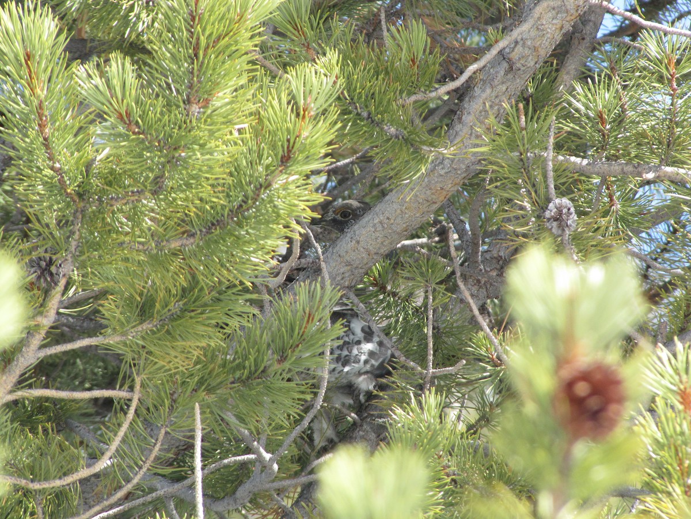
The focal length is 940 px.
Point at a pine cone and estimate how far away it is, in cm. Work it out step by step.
Position in the image: (588, 399)
Endpoints: (588, 364), (590, 438)
Size in pixels = √((590 - 588)² + (438 - 364)²) = 74 px
Actual size ≈ 4.1 cm
Distance = focal length · actual size / size in pixels = 940 · 4.1 / 74 = 52.1 cm
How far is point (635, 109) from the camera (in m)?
0.949
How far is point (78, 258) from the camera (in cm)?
70.6
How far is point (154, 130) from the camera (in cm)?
65.7
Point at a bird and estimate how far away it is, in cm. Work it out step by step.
Position in the image: (352, 345)
Endpoints: (335, 442), (353, 199)
Size in pixels = √((353 - 335)² + (442 - 199)²) = 244 px
Actual size ≈ 32.0 cm
Distance = focal length · actual size / size in pixels = 940 · 32.0 / 244 = 123.3 cm
